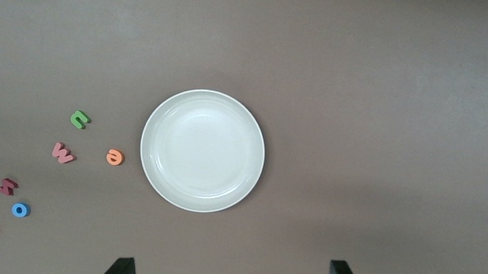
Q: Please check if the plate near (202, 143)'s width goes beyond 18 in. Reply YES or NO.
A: NO.
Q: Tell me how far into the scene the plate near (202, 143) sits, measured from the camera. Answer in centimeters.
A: 54.4 cm.
